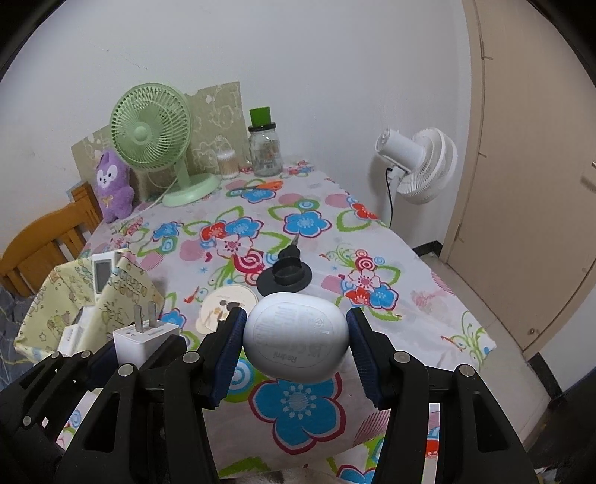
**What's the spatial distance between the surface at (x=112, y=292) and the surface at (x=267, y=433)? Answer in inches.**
7.7

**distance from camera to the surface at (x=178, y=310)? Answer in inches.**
10.4

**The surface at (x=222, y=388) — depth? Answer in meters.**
0.073

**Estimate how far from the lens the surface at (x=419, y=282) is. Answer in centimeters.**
26.3

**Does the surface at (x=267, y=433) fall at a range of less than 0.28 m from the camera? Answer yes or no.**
Yes.

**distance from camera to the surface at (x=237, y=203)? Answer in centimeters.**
47.7

